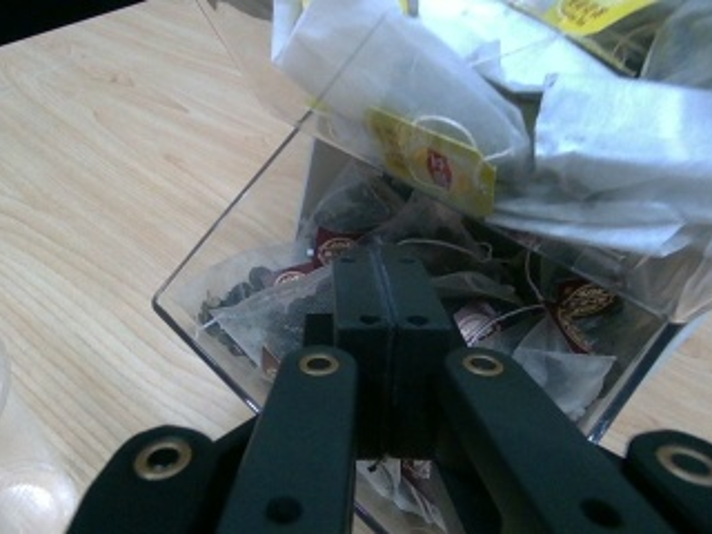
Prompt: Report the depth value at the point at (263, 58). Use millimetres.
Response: Approx. 123 mm

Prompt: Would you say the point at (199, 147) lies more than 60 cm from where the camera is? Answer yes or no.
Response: No

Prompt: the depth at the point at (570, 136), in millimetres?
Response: Approx. 82 mm

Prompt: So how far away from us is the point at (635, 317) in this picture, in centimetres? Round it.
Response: Approx. 14 cm

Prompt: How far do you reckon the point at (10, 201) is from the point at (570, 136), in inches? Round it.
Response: Approx. 13 in

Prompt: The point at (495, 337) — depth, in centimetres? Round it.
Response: Approx. 15 cm

